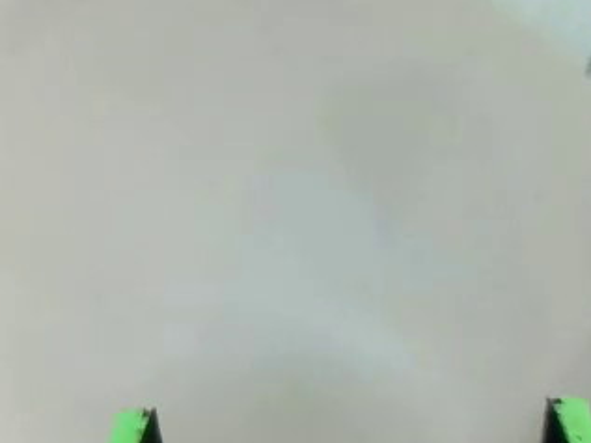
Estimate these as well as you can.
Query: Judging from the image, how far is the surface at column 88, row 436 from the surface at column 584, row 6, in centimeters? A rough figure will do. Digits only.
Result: 152
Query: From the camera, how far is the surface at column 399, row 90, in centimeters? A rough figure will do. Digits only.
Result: 40
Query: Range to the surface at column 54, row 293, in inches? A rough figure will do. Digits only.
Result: 14
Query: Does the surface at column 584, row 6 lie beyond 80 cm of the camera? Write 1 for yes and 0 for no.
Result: 1
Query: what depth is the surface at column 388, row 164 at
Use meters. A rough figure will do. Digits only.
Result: 0.39
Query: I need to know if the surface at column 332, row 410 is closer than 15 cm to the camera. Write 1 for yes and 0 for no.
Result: 0
